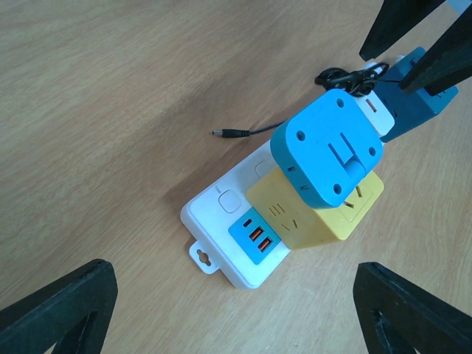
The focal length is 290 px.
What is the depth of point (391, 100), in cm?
27.4
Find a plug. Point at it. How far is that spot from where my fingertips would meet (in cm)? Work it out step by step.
Where the fingertips would meet: pixel (235, 277), depth: about 9.5 cm
Plug: pixel (304, 226), depth: about 18.6 cm
Forward = object depth - fingertip depth = 18.6 - 9.5 = 9.1 cm
Right of the fingertips: about 4.5 cm
Down from the fingertips: about 0.0 cm
Straight-line distance = sqrt(forward^2 + right^2 + down^2) = sqrt(9.1^2 + 4.5^2 + 0.0^2) = 10.2 cm
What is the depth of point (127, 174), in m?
0.226
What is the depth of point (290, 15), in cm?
36.8
